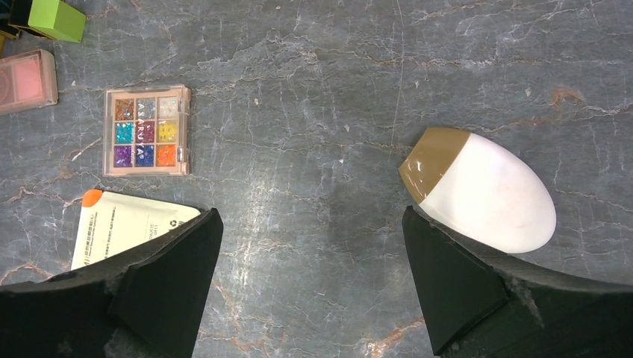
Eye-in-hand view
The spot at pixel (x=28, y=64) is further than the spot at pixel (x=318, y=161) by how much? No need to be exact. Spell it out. Thirty-seven millimetres
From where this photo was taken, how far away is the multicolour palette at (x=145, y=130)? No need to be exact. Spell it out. Two hundred fifty-seven millimetres
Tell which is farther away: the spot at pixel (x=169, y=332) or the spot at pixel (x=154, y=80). The spot at pixel (x=154, y=80)
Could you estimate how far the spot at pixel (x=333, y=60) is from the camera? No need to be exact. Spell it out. Two hundred thirty-eight millimetres
